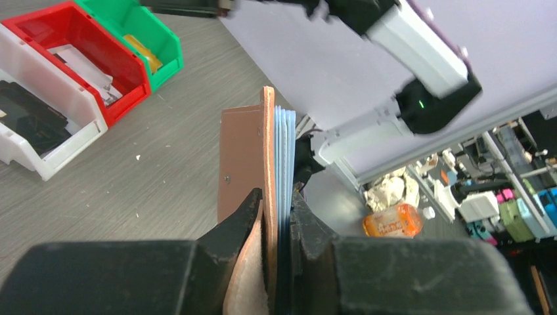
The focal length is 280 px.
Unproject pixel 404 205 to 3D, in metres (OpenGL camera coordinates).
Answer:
(0.370, -0.136, -0.826)

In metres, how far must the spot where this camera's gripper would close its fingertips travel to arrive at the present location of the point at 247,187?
0.025

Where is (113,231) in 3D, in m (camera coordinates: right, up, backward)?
(-0.251, -0.111, -0.430)

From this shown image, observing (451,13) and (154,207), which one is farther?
(451,13)

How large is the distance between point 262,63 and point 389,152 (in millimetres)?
492

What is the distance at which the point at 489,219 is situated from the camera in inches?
157.86

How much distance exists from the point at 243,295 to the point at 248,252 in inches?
0.44

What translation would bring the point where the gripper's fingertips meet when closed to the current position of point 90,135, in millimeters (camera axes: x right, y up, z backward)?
(-285, 54, -282)

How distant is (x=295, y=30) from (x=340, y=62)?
0.513ft

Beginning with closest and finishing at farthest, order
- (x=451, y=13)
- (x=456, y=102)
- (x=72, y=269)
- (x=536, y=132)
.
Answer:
(x=72, y=269), (x=456, y=102), (x=451, y=13), (x=536, y=132)

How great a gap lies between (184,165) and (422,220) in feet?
2.196

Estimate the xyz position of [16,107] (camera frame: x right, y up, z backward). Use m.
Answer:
(-0.379, 0.075, -0.407)

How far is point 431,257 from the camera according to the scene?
33 mm

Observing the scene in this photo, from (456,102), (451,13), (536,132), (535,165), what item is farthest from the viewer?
(535,165)

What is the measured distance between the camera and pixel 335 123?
911 millimetres

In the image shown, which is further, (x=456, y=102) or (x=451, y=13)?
(x=451, y=13)

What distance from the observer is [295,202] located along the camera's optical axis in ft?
0.387

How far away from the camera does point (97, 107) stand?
1.403ft

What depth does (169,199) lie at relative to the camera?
511 millimetres

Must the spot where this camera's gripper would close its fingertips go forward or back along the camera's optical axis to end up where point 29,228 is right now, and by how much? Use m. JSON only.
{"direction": "forward", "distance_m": 0.217}

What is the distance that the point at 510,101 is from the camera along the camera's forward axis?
69.6 cm

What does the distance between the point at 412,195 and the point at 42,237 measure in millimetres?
1000

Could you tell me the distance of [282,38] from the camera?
32.58 inches

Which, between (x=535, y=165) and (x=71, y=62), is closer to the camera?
(x=71, y=62)

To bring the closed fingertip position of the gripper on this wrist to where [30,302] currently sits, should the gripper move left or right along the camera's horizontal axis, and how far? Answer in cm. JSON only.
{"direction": "left", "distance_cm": 2.4}

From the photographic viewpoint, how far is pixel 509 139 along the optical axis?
4.185 metres

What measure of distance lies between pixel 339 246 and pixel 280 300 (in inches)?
3.17
